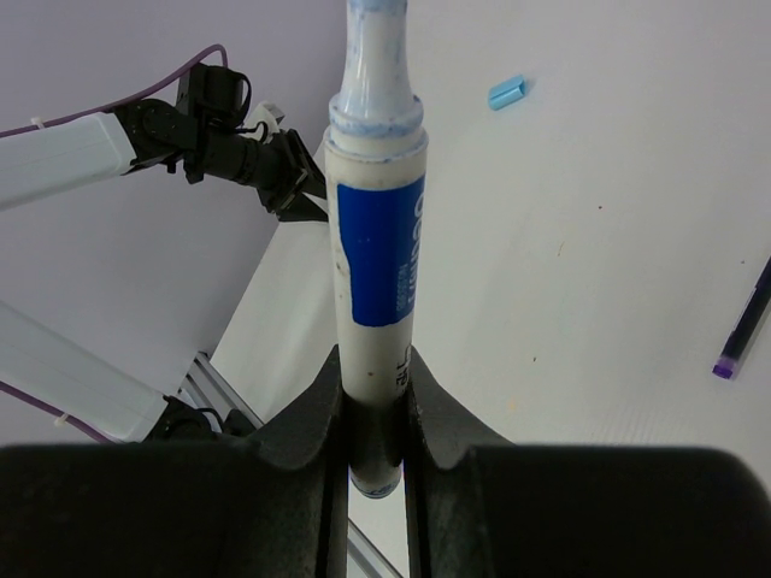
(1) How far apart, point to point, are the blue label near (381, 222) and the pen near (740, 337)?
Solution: 30.3 cm
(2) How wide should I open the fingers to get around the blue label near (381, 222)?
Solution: 1.2 cm
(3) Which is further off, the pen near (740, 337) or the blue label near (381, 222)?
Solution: The pen
